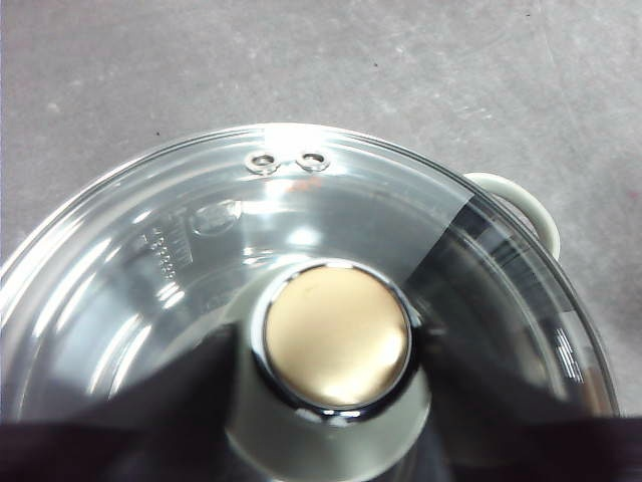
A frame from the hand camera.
Prompt: Which of these two is further from the camera: the point at (125, 106), the knob seen at (336, 335)?
Response: point at (125, 106)

Prompt: what depth is the point at (410, 443) at
Answer in inches.
Response: 5.3

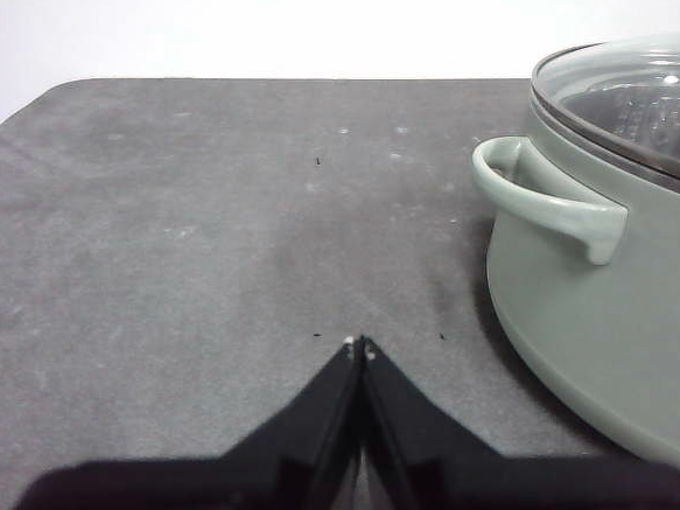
Prompt: Which of these two is further from the camera: the pot seen at (608, 320), the point at (79, 120)?
Response: point at (79, 120)

Prompt: what depth is the point at (352, 438) at
Answer in inches.
Response: 4.3

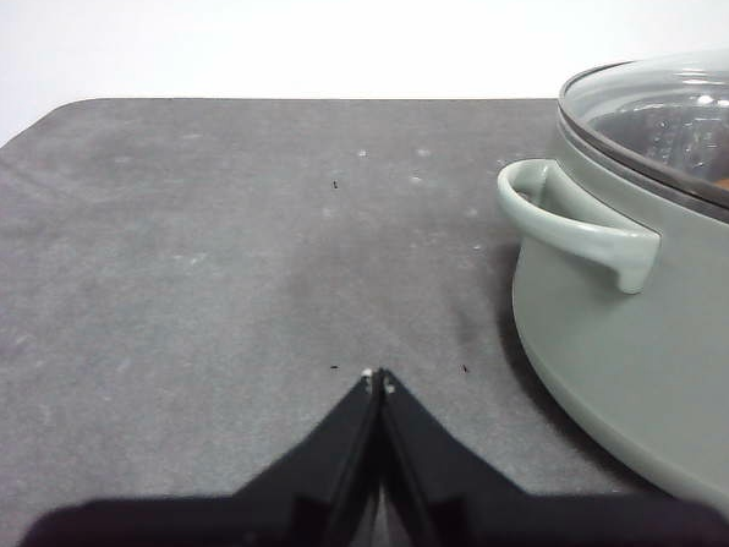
Prompt: Which of these two is further from the camera: the point at (565, 224), the point at (26, 14)?
Response: point at (26, 14)

Prompt: what depth is the point at (421, 532) at
Answer in inches.
Response: 3.1

